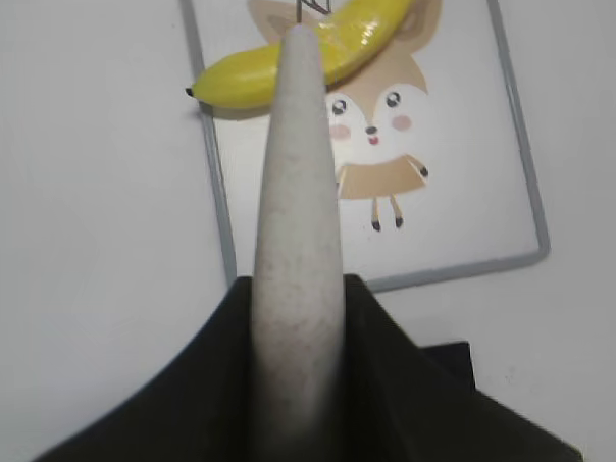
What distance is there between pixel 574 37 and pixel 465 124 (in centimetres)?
11.1

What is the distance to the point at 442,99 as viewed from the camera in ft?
1.170

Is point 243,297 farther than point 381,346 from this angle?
Yes

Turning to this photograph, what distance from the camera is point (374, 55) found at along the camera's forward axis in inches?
13.91

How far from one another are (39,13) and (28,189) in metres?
0.121

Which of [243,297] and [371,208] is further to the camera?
[371,208]

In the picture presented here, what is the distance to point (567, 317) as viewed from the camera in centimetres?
36.1

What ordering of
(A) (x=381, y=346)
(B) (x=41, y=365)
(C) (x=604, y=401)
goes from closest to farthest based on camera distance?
(A) (x=381, y=346), (B) (x=41, y=365), (C) (x=604, y=401)

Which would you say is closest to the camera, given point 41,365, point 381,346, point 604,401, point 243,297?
point 381,346

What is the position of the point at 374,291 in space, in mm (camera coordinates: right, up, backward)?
(46, -41, -347)

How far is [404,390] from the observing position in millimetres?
74

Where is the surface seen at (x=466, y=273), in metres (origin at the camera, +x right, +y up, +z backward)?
(0.110, -0.030, -0.352)

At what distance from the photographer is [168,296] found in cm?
33.8

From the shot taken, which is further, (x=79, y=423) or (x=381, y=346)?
(x=79, y=423)

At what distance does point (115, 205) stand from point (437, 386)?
0.305 metres

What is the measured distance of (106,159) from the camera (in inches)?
13.34

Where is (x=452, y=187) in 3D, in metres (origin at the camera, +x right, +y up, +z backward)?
(0.102, 0.031, -0.354)

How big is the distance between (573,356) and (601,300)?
0.045m

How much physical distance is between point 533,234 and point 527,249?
12 mm

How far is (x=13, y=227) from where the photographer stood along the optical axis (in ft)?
1.088

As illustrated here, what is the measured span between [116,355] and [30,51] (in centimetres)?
21.4

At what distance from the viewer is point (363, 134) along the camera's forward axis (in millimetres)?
350

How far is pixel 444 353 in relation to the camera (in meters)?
0.348
